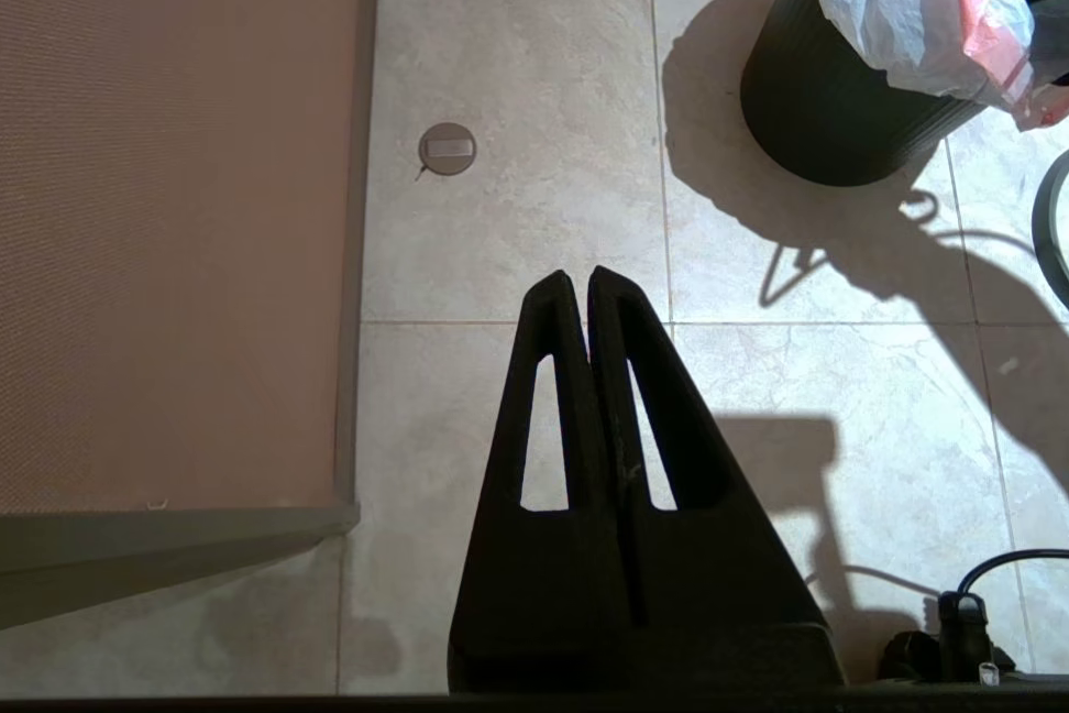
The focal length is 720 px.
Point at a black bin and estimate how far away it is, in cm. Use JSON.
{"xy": [825, 108], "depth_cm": 64.7}
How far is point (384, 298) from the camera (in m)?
0.712
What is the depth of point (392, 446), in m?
0.667
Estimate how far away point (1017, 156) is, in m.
0.783
